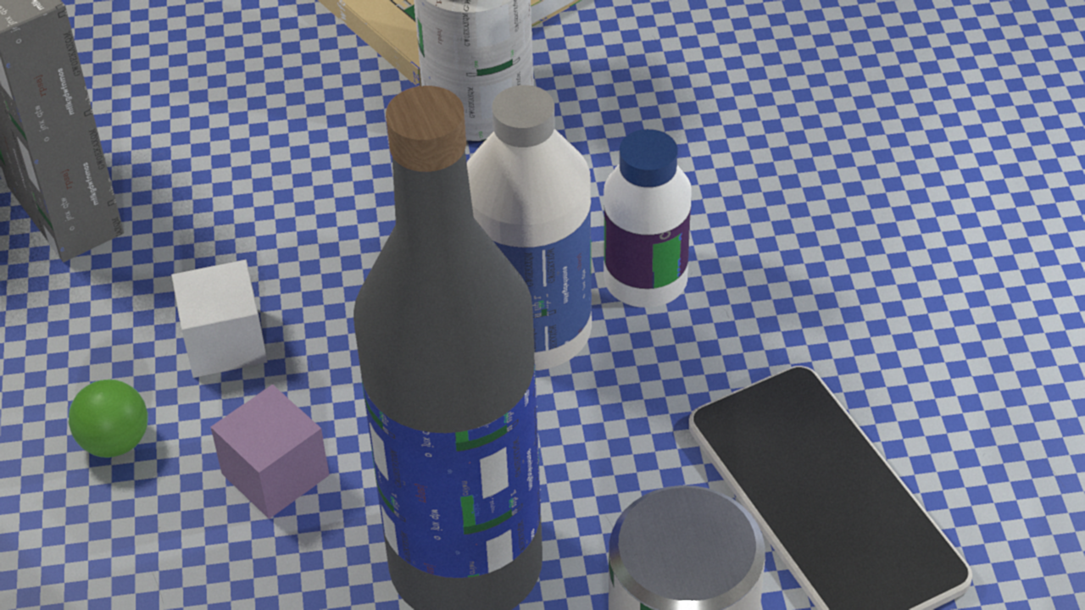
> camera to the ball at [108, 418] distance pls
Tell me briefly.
40.5 inches from the camera.
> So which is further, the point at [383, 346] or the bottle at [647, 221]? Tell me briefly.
The bottle at [647, 221].
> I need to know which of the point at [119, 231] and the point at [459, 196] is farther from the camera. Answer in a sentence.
The point at [119, 231] is further away.
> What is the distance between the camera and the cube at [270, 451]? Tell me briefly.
Around 39.7 inches.
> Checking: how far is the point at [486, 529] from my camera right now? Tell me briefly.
36.7 inches or so.
